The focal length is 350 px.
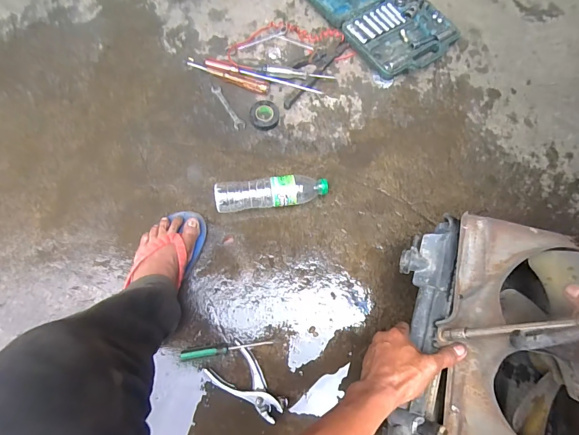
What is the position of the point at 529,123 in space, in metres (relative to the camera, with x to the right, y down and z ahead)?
(0.537, -0.210, 0.791)

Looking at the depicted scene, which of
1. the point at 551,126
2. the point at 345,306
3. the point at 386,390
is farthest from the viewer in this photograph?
the point at 551,126

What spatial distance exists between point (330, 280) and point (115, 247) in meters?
0.417

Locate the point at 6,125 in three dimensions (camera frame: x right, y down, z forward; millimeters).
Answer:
(-609, -197, 760)

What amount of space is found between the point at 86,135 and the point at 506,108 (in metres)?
0.925

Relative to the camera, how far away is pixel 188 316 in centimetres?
64.8

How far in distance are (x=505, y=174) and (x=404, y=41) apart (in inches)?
14.50

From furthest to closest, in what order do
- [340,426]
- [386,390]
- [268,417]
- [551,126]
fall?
[551,126]
[268,417]
[386,390]
[340,426]

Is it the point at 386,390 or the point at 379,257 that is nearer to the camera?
the point at 386,390

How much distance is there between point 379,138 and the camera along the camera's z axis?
77.0 centimetres

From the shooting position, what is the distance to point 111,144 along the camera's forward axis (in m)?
0.736

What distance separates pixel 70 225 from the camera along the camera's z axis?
2.231 feet

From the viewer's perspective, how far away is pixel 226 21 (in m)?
0.852

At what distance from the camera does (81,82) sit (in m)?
0.786

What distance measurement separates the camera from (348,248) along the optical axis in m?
0.700

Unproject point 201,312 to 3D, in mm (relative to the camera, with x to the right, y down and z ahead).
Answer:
(-162, 174, 650)

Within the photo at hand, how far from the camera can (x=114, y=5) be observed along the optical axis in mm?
849

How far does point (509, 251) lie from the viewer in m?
0.489

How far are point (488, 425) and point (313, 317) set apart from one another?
0.998 feet

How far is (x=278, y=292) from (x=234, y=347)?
4.90 inches

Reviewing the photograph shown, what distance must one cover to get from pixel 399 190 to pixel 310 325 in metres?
0.329

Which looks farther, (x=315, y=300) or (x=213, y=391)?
(x=315, y=300)

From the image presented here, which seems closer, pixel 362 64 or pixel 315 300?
pixel 315 300
